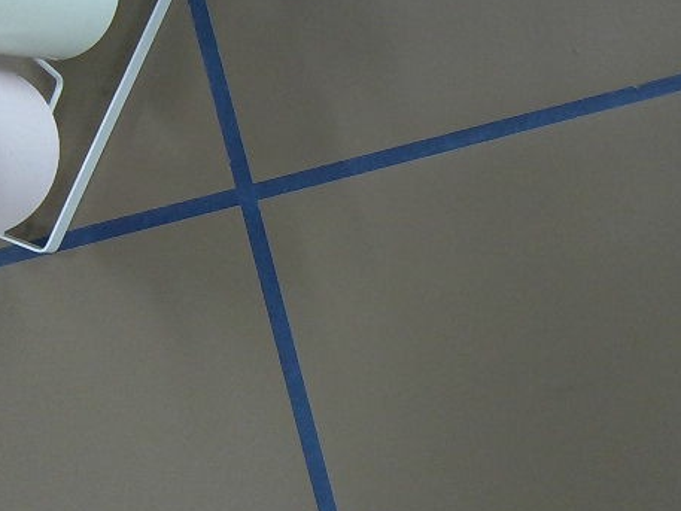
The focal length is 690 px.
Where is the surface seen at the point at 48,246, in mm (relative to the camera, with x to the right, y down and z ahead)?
(-158, -5, 383)

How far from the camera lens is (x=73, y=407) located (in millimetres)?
390

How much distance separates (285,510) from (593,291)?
211 millimetres

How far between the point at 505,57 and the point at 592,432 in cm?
21.9

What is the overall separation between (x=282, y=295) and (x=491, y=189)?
13.3cm

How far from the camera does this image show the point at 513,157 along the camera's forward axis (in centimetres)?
39.1

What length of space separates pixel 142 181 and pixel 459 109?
0.184m

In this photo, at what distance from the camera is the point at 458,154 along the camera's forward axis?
39.1 cm

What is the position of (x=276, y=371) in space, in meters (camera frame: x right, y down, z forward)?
(-0.035, 0.064, 0.390)

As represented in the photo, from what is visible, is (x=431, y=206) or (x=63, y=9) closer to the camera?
(x=63, y=9)

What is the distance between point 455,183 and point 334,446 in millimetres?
161

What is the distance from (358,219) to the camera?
391mm

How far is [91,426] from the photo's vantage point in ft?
1.280

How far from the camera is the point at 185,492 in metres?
0.390

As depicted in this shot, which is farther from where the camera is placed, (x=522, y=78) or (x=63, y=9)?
(x=522, y=78)

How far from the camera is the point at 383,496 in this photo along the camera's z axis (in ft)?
1.277

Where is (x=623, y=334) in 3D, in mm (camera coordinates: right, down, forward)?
(161, 45, 390)

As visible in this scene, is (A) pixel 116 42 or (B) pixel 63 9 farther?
(A) pixel 116 42

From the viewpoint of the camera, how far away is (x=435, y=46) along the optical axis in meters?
0.392

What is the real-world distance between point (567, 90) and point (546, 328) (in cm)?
13.8

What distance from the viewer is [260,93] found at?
0.393 m
